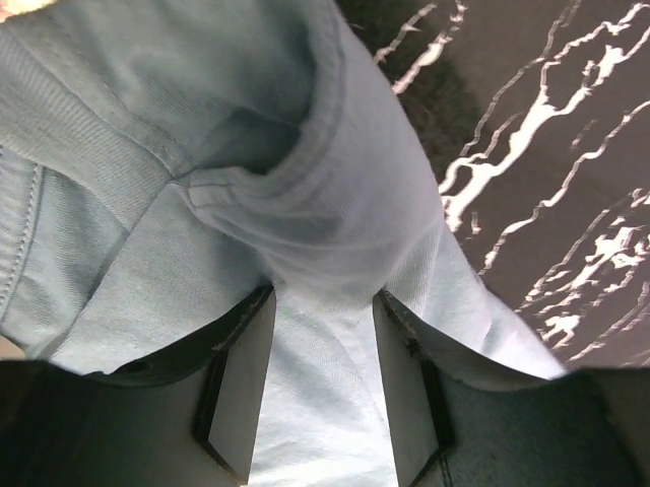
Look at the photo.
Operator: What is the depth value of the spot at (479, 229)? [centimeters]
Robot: 16.5 centimeters.
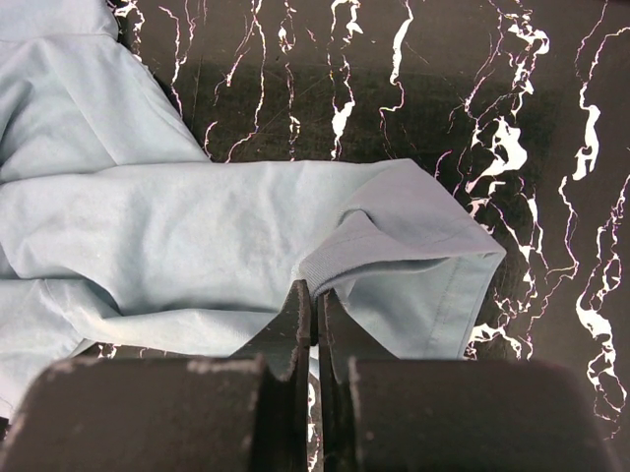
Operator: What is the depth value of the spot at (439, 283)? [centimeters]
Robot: 28.7 centimeters.
